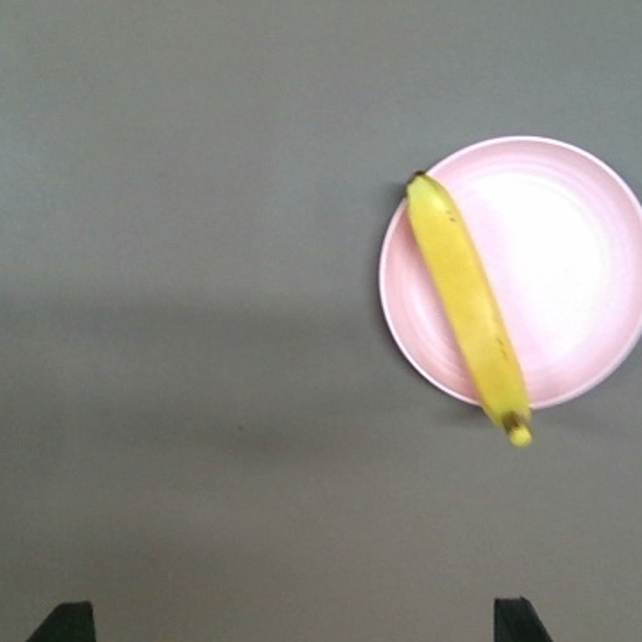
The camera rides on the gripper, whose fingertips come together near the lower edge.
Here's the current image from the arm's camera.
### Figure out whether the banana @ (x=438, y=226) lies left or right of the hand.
Right for the banana @ (x=438, y=226).

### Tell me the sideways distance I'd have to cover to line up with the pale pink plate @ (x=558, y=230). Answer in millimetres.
177mm right.

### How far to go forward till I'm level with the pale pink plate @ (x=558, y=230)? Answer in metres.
Approximately 0.353m.

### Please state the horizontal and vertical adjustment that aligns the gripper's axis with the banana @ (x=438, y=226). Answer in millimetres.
It's 81mm right and 119mm up in the gripper's frame.

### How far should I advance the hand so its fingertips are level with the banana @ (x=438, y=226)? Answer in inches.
Approximately 12.5in.

